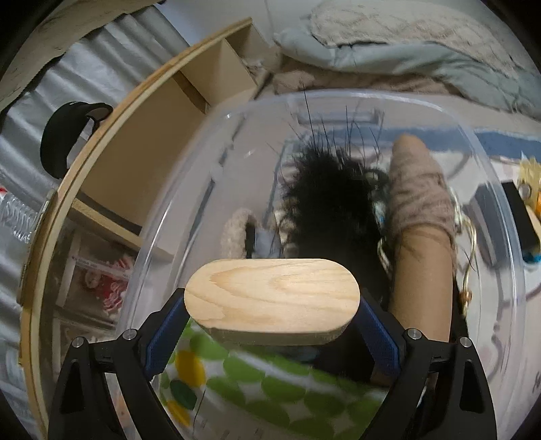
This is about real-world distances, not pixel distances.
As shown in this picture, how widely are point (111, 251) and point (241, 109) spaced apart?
0.394 m

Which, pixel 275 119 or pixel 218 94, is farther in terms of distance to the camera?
pixel 218 94

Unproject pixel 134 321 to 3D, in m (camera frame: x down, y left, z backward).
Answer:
(0.065, 0.102, -0.119)

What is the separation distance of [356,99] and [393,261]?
0.519ft

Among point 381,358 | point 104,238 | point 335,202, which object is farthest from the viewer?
point 104,238

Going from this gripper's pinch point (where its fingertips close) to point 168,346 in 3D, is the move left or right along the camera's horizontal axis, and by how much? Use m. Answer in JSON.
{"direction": "left", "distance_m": 0.048}

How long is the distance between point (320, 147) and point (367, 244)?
11.7cm

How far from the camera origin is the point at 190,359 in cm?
10.4

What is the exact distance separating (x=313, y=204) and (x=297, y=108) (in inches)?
4.13

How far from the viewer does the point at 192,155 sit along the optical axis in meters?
0.182

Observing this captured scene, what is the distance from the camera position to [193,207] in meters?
0.459

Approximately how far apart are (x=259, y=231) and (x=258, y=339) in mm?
136

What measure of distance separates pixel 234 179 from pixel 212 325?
42.7cm

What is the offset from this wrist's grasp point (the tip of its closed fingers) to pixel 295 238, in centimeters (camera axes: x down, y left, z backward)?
(-3.2, -1.9, -5.4)

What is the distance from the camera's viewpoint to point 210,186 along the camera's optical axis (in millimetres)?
503

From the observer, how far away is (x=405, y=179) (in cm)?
12.3

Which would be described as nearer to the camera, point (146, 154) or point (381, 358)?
point (381, 358)

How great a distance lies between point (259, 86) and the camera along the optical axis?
0.656 m

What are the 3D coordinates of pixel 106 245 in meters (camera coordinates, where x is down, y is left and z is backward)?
(0.028, 0.358, -0.344)

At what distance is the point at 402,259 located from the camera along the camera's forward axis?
0.104 m

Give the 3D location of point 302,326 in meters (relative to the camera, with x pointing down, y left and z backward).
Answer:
(0.042, -0.013, -0.086)

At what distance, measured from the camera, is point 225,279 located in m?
0.103

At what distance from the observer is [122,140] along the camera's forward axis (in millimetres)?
470

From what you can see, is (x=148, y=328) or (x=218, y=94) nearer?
(x=148, y=328)

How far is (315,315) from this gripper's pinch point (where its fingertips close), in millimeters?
45

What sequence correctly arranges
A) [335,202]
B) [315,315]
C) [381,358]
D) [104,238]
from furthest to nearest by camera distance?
[104,238] → [335,202] → [315,315] → [381,358]

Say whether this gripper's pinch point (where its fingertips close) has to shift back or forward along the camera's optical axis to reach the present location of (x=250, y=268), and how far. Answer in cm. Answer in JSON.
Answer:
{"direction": "back", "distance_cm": 2.2}
